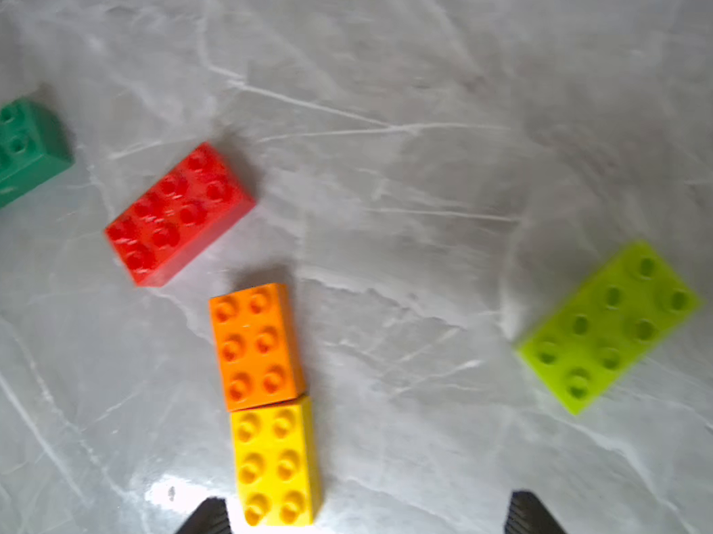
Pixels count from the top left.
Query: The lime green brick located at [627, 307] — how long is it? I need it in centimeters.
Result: 6.3 centimeters
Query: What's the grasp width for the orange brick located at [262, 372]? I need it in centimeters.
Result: 3.5 centimeters
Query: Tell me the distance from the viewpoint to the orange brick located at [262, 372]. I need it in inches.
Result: 7.8 inches
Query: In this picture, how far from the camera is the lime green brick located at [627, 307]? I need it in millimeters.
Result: 178 millimeters
